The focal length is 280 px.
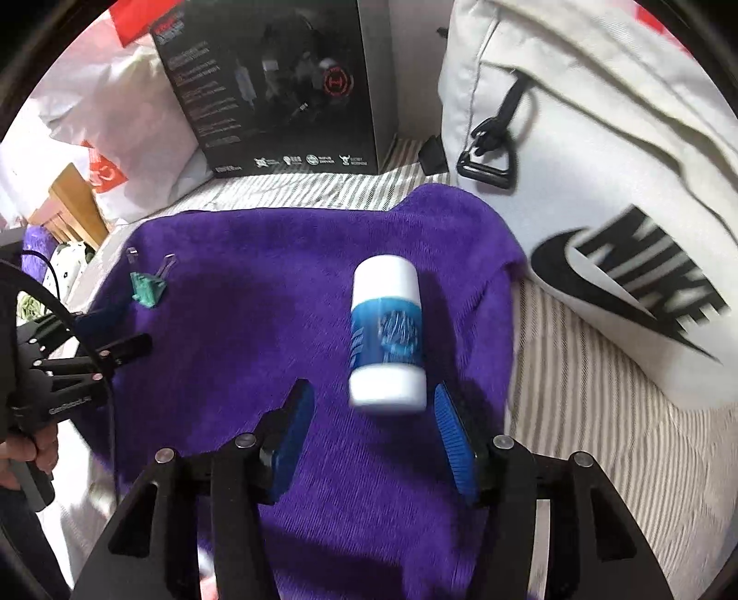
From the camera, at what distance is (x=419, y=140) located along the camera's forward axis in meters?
0.28

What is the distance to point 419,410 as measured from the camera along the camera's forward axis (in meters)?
0.12

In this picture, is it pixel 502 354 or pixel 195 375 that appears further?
pixel 195 375

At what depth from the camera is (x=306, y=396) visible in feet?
0.35

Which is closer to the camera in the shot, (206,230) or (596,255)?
(596,255)

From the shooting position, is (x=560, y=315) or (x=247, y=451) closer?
(x=247, y=451)

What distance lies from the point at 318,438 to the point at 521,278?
164mm

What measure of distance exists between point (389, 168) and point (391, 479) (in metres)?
0.26

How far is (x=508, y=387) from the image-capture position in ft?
0.37

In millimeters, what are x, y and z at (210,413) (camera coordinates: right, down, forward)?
(-103, 61, 147)

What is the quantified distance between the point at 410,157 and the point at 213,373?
0.873 ft

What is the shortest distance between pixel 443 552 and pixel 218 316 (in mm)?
200

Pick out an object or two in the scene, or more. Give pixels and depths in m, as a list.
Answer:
- striped bed (577,416): 0.129 m
- white-and-blue tube (388,333): 0.125 m

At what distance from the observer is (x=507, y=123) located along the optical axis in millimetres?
105

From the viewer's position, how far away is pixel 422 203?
0.552ft

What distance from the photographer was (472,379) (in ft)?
0.42

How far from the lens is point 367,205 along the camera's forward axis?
228 mm

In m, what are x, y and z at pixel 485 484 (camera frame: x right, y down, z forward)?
(0.030, 0.047, 0.063)
